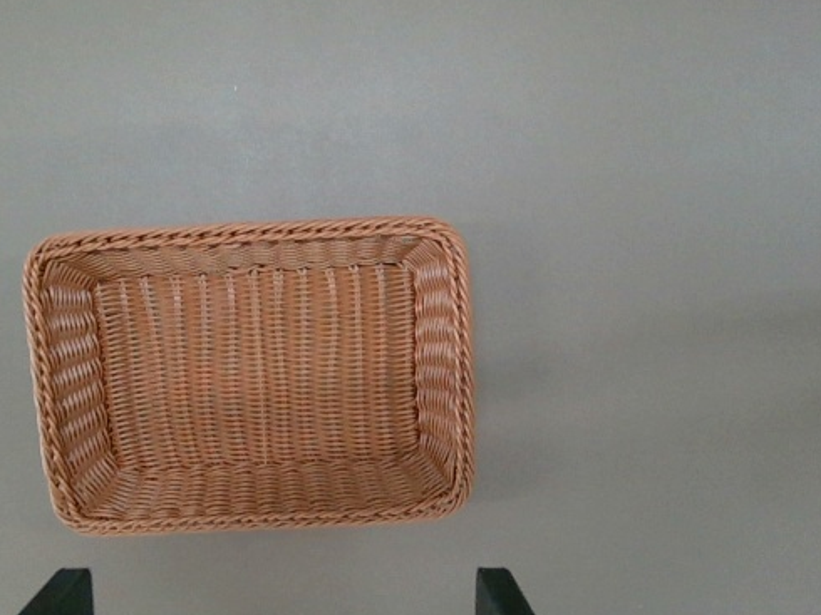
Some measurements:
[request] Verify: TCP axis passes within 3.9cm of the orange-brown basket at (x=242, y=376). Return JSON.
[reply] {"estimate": false}
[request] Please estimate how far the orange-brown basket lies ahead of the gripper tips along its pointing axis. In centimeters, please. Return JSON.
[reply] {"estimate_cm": 40.0}
